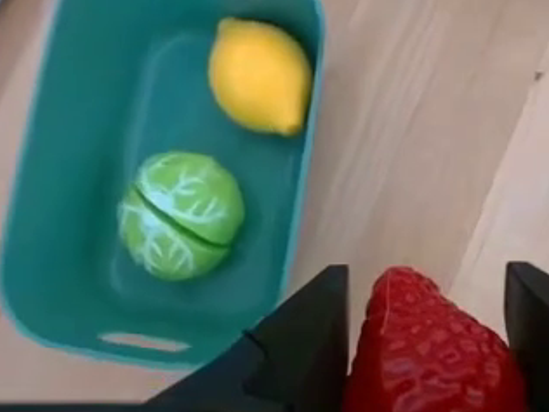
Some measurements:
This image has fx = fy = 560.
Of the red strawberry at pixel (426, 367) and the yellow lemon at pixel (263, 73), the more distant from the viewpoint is the yellow lemon.
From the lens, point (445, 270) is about 9.8 inches away.
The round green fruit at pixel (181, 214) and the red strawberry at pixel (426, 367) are 6.2 inches apart.
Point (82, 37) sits 9.6 inches from the camera.
